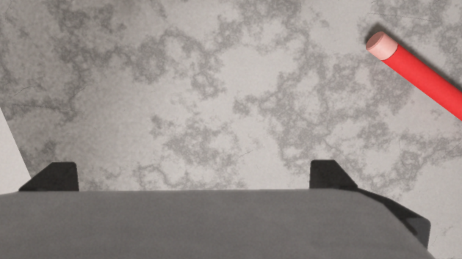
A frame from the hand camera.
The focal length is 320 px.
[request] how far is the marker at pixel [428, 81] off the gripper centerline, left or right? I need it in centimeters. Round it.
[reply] Probably 16 cm to the right.
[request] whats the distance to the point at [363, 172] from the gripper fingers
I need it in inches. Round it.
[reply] About 7 in straight-line.
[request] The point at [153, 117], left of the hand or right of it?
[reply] left
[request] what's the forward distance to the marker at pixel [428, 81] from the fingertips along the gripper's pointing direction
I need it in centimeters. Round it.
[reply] About 10 cm, forward only.
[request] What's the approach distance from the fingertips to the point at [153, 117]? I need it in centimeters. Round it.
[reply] Still 12 cm.
